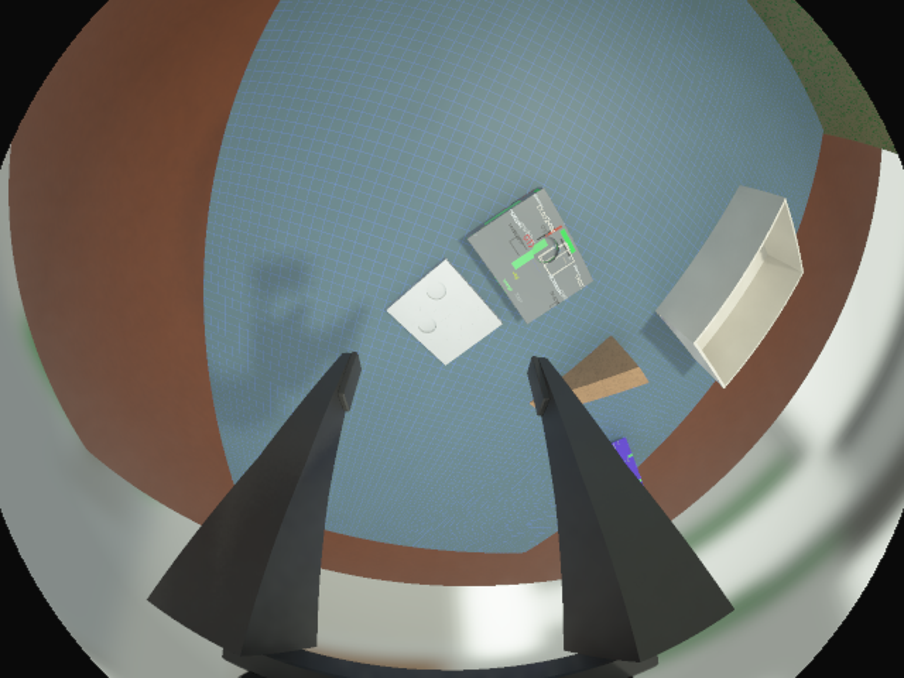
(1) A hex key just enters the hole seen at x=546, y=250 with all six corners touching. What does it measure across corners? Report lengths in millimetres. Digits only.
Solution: 32
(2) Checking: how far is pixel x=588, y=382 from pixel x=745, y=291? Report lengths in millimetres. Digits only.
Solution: 389
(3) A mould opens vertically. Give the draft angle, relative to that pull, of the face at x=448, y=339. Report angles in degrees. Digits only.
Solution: 90
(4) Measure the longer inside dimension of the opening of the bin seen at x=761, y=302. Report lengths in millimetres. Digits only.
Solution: 265
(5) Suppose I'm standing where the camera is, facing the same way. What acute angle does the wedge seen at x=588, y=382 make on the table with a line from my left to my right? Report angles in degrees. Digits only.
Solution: 47
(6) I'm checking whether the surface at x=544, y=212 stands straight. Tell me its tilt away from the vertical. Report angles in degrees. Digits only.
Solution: 90
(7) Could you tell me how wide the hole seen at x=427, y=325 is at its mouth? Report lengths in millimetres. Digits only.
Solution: 23
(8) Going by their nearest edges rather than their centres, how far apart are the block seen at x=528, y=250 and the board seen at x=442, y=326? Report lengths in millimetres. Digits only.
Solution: 25
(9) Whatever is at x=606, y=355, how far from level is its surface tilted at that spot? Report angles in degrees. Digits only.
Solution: 90
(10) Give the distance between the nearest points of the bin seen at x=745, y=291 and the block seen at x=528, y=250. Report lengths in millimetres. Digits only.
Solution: 146
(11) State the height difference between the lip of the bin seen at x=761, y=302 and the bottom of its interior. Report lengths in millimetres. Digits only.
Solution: 90
